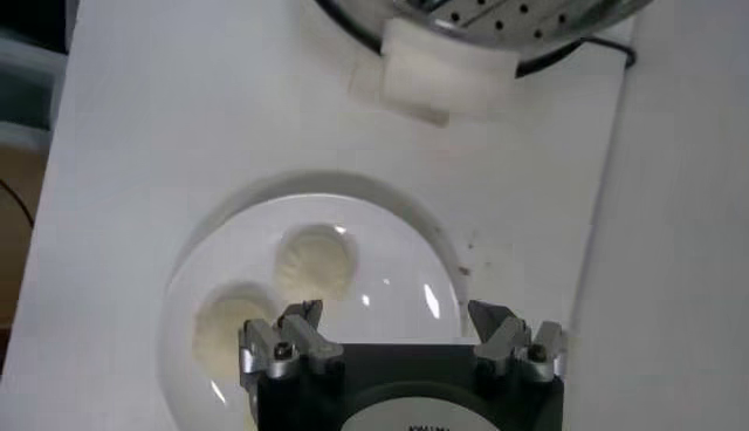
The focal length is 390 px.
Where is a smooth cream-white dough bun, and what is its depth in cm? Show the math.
Location: (316, 259)
Endpoints: (275, 264), (354, 264)
Size in the image = 354 - 275 = 79 px
Real size ≈ 8.3 cm
Depth = focal length * real size / size in the image = 390 * 8.3 / 79 = 41.0 cm
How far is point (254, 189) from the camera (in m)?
0.407
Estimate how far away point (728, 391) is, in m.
0.322
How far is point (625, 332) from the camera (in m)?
0.426
